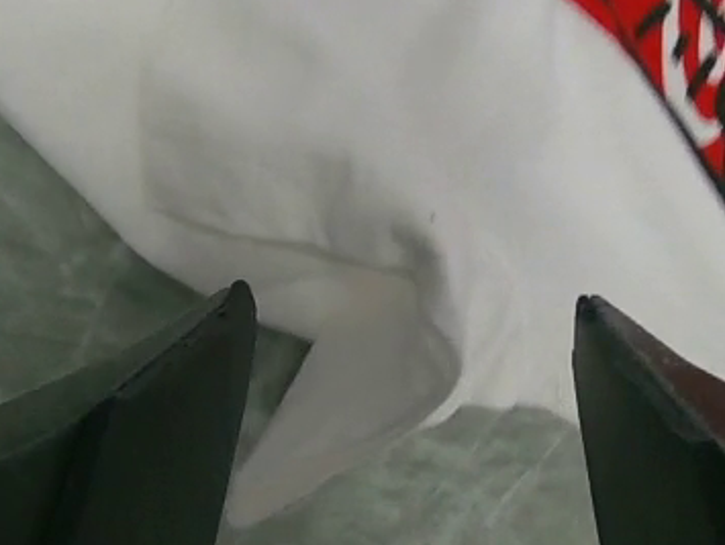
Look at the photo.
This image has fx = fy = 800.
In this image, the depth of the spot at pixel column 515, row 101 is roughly 26.1 centimeters.
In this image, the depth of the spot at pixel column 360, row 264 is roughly 25.3 centimeters.
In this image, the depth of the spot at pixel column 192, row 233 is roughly 22.9 centimeters.
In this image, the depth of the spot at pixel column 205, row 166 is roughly 22.6 centimeters.
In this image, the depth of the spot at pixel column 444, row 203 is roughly 26.0 centimeters.
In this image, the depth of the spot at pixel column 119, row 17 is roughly 20.7 centimeters.
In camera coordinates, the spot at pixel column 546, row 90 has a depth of 26.5 centimeters.
